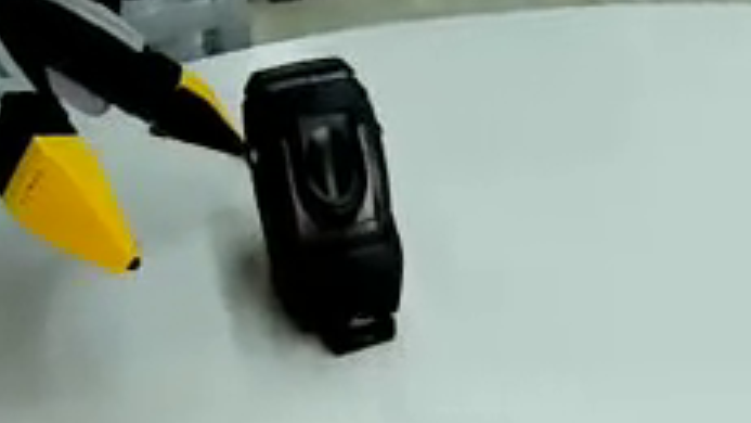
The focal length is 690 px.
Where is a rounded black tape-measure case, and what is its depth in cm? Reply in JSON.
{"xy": [320, 177], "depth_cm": 22.1}
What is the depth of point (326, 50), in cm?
52.3
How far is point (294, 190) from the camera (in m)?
0.225
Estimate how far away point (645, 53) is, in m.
0.515
